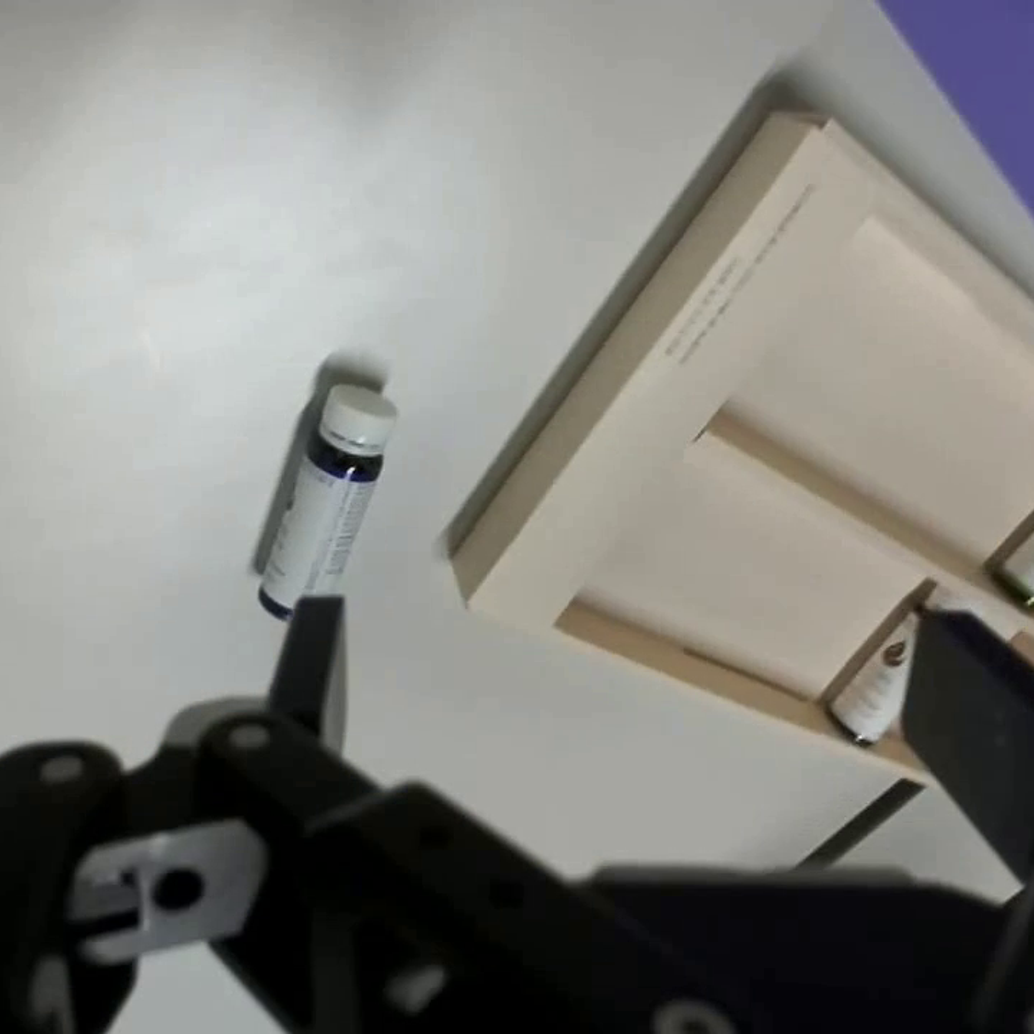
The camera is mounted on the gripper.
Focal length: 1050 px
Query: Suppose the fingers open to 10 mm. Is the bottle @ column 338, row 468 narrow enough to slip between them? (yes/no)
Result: No.
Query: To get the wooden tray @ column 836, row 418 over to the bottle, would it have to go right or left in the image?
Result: Left.
